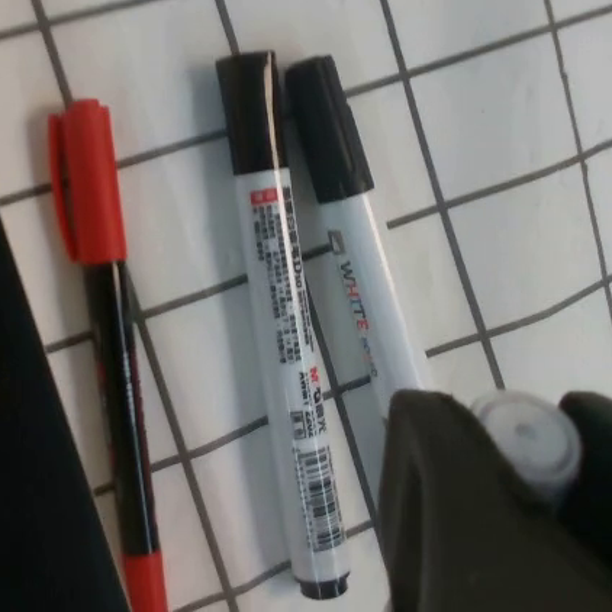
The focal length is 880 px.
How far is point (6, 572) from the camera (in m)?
0.19
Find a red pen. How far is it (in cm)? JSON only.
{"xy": [80, 134], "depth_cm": 22.1}
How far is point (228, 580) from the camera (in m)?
0.25
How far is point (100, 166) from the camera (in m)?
0.22
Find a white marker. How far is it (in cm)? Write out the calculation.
Position in the image: (290, 361)
Opposite edges: (255, 330), (310, 322)
Apparent size = √((310 − 255)² + (330 − 322)²) = 56 px
True size ≈ 1.5 cm
Depth = focal length × true size / apparent size = 880 × 1.5 / 56 = 23.6 cm
